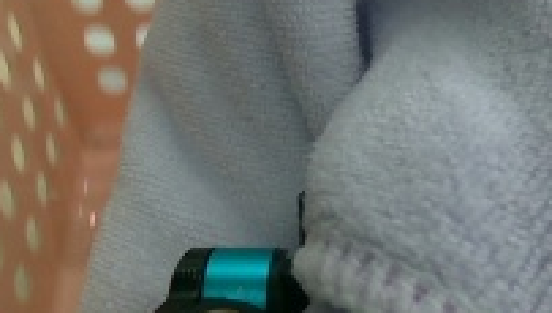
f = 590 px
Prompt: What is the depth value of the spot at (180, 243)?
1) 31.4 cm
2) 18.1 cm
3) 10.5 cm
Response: 3

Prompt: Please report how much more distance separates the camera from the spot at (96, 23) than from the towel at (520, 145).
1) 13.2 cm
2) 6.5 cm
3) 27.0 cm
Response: 1

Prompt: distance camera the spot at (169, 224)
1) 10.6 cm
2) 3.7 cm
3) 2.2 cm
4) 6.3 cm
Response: 1

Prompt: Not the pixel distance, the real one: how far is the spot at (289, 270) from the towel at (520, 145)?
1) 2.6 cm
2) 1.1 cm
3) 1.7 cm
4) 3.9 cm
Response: 4

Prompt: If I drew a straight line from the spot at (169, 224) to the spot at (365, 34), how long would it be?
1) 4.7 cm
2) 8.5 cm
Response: 1

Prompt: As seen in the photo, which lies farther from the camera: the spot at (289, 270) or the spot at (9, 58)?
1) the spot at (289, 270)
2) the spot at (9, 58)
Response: 2

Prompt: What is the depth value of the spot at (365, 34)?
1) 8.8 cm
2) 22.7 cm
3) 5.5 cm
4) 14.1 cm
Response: 1

